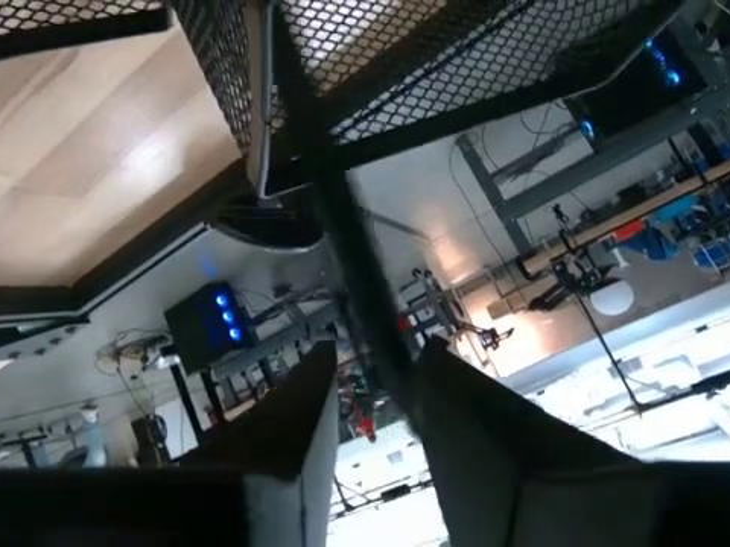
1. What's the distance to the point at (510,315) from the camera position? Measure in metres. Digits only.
3.53
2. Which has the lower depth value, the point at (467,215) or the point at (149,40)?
point at (149,40)
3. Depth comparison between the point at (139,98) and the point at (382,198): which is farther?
point at (382,198)
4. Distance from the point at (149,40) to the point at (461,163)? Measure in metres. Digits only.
2.94
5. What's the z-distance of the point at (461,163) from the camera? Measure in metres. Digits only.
2.99
